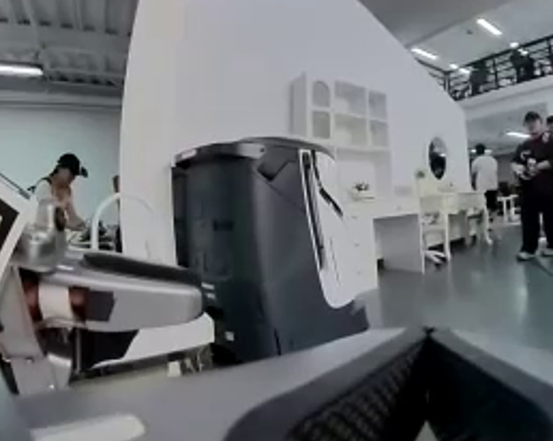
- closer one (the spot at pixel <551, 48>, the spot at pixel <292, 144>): the spot at pixel <292, 144>
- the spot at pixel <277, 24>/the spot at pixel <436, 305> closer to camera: the spot at pixel <436, 305>
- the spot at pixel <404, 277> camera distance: 9.5 feet
